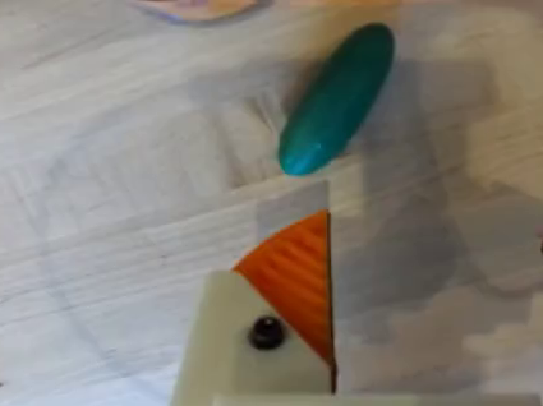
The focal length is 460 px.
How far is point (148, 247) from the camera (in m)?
0.27
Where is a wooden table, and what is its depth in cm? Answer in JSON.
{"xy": [76, 217], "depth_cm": 27.1}
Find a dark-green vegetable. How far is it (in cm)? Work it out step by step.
Pixel: (336, 97)
Edge pixels: (288, 174), (387, 26)
Span in pixels = √((387 − 288)² + (174 − 26)²) = 178 px
Actual span ≈ 9.6 cm
Distance from the camera = focal length × actual span ÷ span in pixels = 460 × 9.6 ÷ 178 = 24.8 cm
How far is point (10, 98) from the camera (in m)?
0.27
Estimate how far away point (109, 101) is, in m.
0.27
